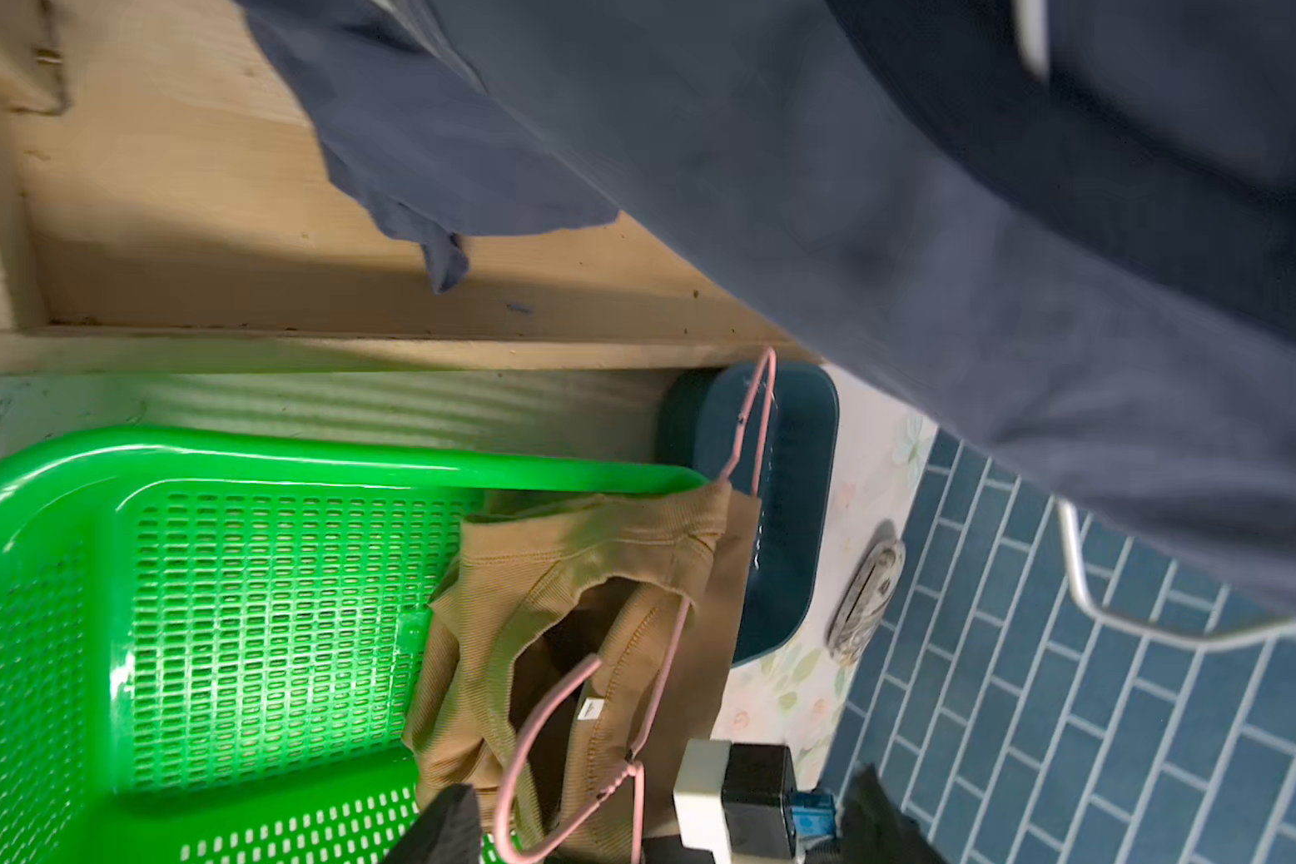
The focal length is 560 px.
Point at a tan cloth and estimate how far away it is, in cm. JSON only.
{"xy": [568, 583], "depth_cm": 30.6}
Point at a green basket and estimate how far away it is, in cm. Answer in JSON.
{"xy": [162, 597], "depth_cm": 29.1}
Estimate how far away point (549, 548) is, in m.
0.32
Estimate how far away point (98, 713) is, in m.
0.28
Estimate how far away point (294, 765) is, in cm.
34.9
